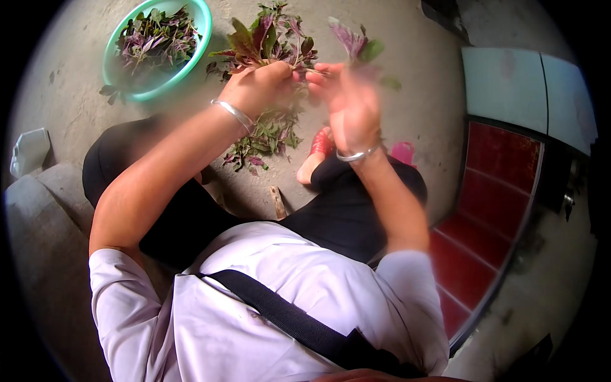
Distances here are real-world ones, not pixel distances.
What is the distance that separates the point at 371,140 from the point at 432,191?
1193 millimetres

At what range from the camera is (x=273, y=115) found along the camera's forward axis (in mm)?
602

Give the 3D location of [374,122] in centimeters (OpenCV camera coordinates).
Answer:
(8.7, -8.1, 22.1)

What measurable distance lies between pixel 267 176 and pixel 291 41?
49.9cm

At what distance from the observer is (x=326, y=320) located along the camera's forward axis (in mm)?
159

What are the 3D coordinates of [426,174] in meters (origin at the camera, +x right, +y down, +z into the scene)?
(0.773, -0.095, 1.059)

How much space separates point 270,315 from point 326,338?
5.6 cm

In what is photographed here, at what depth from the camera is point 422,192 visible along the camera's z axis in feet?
1.161

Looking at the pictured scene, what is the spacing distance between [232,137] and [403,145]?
868 mm

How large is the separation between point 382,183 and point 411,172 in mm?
147

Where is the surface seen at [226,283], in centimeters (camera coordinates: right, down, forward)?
(-8.2, 10.0, 17.9)

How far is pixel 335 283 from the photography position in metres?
0.191

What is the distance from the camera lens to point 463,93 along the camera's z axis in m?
1.029

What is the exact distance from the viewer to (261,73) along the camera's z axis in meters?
0.172

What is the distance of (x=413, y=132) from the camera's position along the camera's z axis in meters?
0.919

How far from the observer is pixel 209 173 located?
59.2cm

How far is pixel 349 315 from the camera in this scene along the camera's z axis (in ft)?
0.532

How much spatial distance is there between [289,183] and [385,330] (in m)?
0.618
